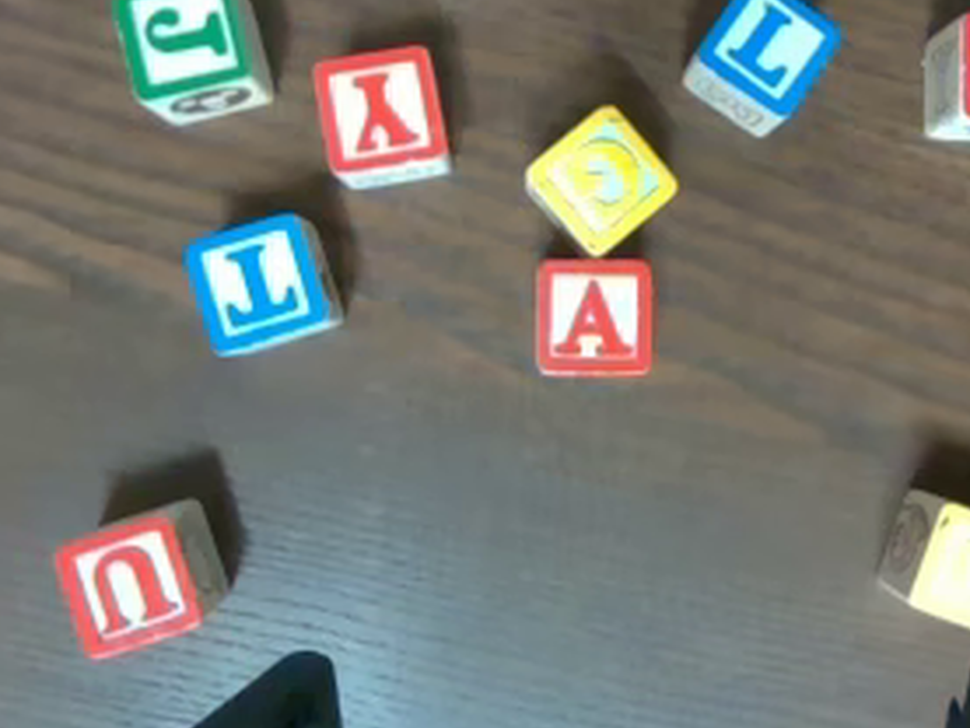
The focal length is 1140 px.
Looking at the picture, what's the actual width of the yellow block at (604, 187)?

3.3 cm wide.

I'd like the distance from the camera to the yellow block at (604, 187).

Depth: 30.4 cm.

